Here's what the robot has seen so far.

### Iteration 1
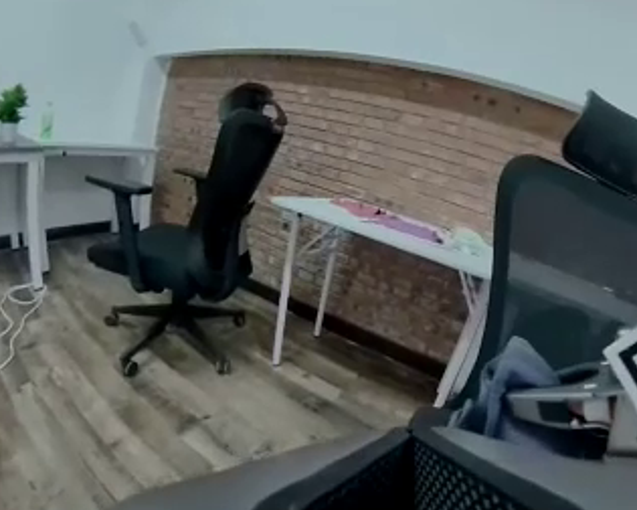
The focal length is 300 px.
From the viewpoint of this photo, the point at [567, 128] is 87.6 cm away.

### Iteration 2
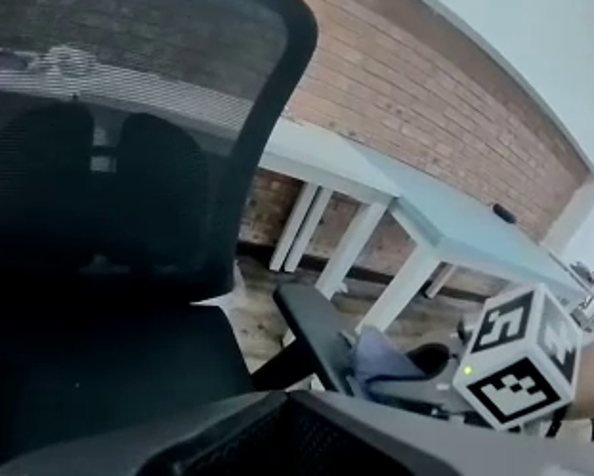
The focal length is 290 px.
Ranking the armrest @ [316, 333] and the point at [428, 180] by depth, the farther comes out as the point at [428, 180].
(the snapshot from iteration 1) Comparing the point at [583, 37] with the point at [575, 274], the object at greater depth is the point at [583, 37].
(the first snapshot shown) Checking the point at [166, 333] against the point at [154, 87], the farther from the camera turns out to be the point at [154, 87].
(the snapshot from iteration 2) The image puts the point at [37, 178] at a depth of 28.4 cm.
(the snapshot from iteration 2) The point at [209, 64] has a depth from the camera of 34.7 cm.
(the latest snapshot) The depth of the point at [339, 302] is 150.5 cm.
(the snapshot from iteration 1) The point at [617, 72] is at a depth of 66.7 cm.
